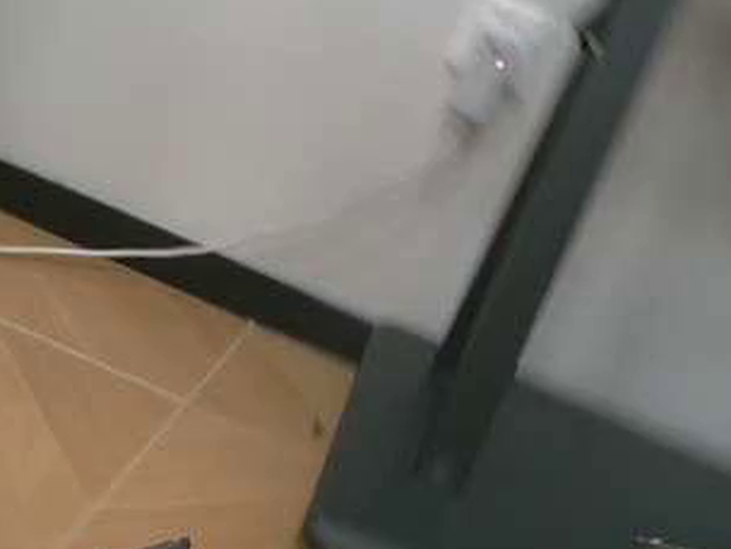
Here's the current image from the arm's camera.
Need to know if the surface at (x=246, y=338) is further from the camera than the surface at (x=133, y=408). (yes/no)
Yes
Could you check if the surface at (x=556, y=420) is closer to the camera than 600 millimetres? (yes/no)
No
Quick one: depth of the surface at (x=44, y=152)? Use a full sentence.
Relative to the camera, the surface at (x=44, y=152) sits at a depth of 1078 millimetres.
For this image, determine the depth of the surface at (x=229, y=140). Use a full sentence.
The distance between the lens and the surface at (x=229, y=140) is 1034 millimetres.
Where along the depth axis is the surface at (x=652, y=239), counting from the camera? Use a full sentence.
Looking through the camera, the surface at (x=652, y=239) is about 983 millimetres away.
Estimate how far from the lens the surface at (x=347, y=34) is. Use a full sentence.
The scene depth at the surface at (x=347, y=34) is 984 millimetres.
